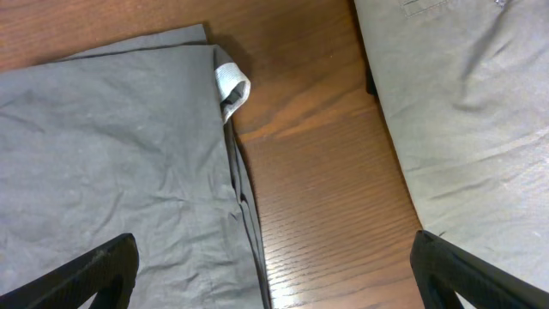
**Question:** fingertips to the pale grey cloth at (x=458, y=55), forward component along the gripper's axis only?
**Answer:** Estimated 0.169 metres.

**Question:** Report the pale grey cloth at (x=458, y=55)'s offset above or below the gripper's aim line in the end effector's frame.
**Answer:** That's 0.050 metres up, gripper frame.

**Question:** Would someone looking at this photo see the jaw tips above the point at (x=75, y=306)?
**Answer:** Yes.

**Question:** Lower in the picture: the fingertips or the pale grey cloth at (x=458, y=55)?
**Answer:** In the picture, the fingertips appear lower than the pale grey cloth at (x=458, y=55).

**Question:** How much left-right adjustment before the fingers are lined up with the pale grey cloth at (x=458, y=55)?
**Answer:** 0.152 metres to the right to line up with the pale grey cloth at (x=458, y=55).

